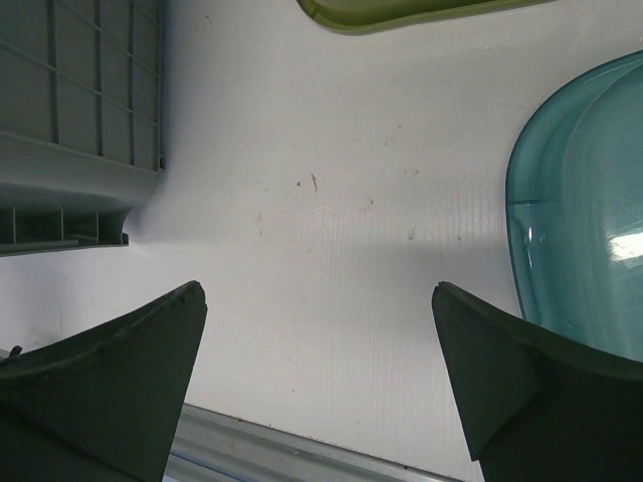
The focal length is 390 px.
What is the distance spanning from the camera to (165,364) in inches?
4.37

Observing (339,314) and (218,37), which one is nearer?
(339,314)

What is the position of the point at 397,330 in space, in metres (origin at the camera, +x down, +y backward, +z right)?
(0.070, -0.314, 0.060)

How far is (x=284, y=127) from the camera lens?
14.13 inches

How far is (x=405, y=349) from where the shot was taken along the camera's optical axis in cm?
31.2

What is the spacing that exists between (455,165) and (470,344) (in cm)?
20.5

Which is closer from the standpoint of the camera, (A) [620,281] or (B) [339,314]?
(A) [620,281]

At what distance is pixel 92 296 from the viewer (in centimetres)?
50.1

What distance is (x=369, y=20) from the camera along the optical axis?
1.032 feet

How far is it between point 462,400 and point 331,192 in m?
0.240

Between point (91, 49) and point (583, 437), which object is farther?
point (91, 49)

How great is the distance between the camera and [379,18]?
31.0 cm

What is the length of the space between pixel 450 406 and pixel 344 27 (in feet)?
1.042

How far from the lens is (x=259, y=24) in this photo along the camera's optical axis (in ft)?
1.212

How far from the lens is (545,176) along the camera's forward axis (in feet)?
0.859

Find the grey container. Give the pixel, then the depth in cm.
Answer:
(70, 110), 31.0 cm

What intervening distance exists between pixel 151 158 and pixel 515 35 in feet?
1.131

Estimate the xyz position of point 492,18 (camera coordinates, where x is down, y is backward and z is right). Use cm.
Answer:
(-16.1, -27.6, 12.1)
